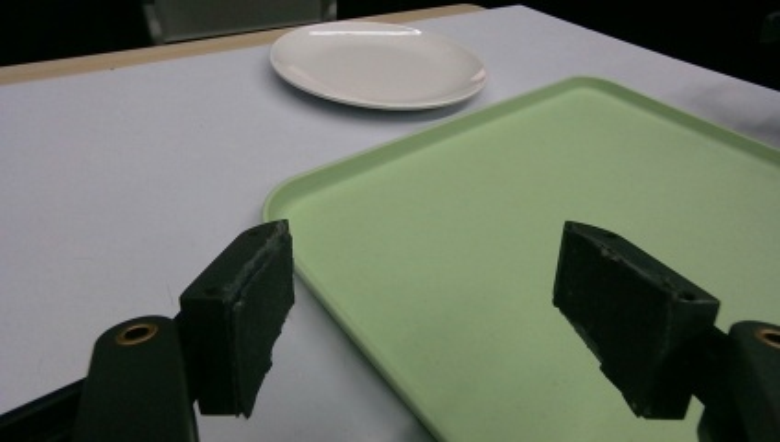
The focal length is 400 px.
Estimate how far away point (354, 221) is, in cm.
23.1
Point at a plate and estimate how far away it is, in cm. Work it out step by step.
Position in the image: (378, 63)
Edges: (269, 56), (483, 74)
Size in the image = √((483 - 269)² + (74 - 56)²) = 215 px
Physical size ≈ 20.0 cm
Depth = focal length × physical size / size in the image = 400 × 20.0 / 215 = 37.2 cm
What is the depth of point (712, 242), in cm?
26.1
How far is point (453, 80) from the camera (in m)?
0.39
